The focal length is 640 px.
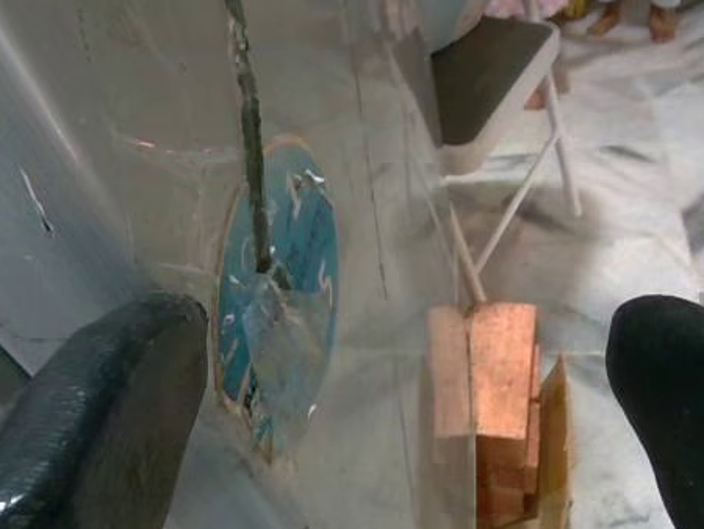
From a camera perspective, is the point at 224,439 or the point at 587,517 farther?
the point at 587,517

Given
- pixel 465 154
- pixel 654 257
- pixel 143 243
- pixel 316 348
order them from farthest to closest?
pixel 654 257, pixel 465 154, pixel 316 348, pixel 143 243

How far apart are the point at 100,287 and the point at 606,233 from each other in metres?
1.193

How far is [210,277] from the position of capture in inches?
4.61

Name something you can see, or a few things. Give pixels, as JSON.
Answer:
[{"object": "single sticker", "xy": [277, 312]}]

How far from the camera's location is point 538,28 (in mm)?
976

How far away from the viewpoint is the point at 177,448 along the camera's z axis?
88mm

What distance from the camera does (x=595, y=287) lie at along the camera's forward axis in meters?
1.080

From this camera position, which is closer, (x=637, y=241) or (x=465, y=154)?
(x=465, y=154)

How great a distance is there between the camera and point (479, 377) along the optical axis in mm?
773

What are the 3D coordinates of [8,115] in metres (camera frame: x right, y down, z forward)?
(-0.042, -0.018, 0.080)

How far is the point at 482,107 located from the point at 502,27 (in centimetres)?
22.0

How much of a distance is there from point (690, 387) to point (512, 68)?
2.940ft

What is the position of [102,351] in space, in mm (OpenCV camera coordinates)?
(-29, 10, 74)

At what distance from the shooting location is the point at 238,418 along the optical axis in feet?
0.408

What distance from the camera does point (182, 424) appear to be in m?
0.089

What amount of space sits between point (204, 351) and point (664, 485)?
6.9 centimetres

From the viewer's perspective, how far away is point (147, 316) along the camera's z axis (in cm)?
8.3
